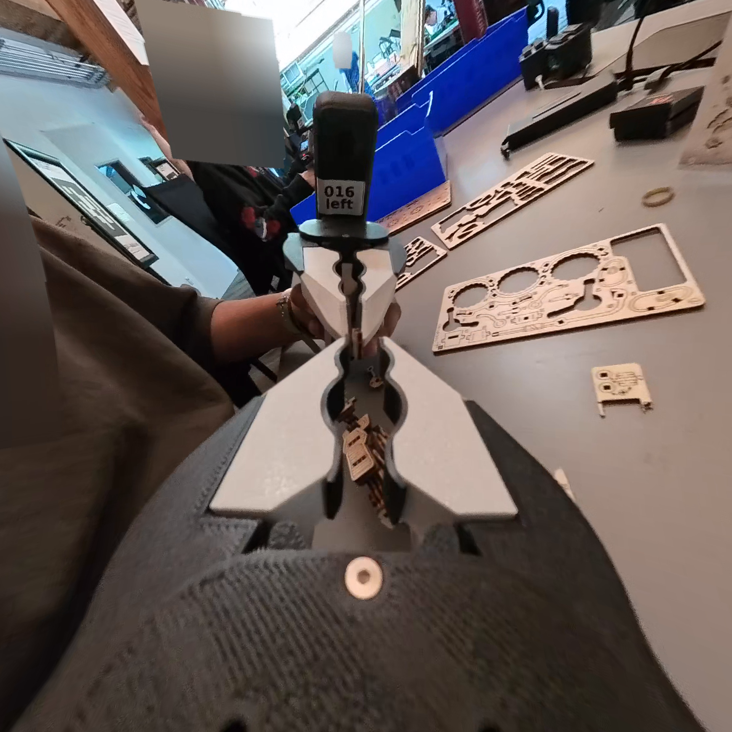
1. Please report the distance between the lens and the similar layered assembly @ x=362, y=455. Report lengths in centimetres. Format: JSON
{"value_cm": 17.5}
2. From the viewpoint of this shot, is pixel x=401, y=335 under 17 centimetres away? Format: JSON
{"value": false}
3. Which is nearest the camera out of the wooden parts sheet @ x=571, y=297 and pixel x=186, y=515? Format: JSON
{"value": "pixel x=186, y=515"}
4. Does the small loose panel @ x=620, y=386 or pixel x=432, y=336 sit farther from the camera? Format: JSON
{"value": "pixel x=432, y=336"}
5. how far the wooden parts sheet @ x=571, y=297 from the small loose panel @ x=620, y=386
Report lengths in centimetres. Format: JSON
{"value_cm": 8.4}
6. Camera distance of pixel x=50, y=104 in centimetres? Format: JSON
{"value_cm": 337.8}
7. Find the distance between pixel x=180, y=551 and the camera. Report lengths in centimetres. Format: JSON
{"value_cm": 5.7}
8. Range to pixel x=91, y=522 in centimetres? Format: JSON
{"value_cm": 21.1}
